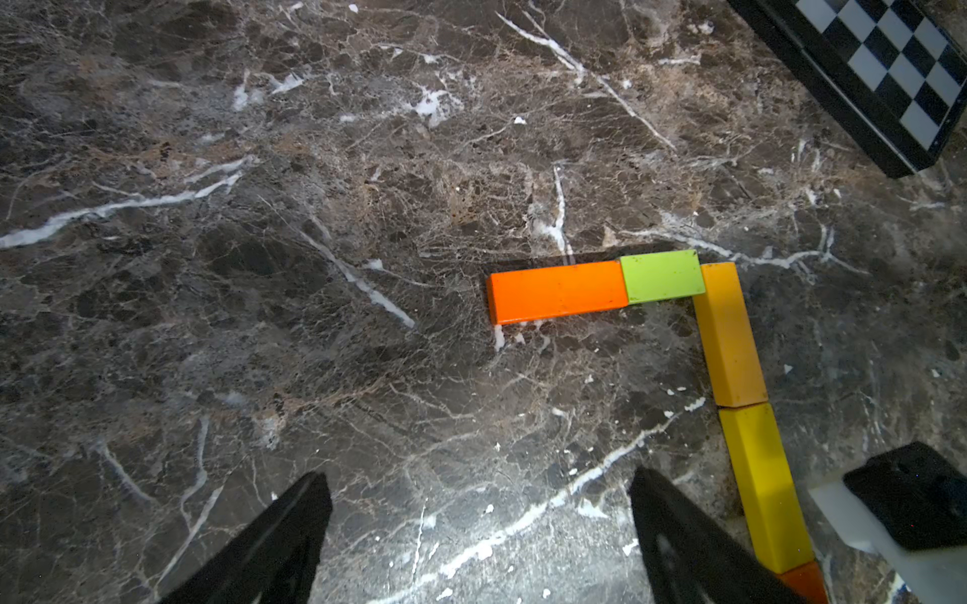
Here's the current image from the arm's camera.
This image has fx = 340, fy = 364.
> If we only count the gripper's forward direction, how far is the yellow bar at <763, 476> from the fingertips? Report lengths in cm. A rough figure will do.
8 centimeters
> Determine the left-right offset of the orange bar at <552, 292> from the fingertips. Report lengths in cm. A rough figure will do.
5 centimeters right
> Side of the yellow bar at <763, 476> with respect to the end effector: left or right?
right
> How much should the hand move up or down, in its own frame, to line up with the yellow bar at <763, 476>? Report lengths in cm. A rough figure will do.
11 centimeters down
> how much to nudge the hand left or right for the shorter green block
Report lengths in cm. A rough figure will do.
13 centimeters right
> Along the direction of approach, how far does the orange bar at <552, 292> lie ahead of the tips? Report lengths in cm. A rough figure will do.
12 centimeters
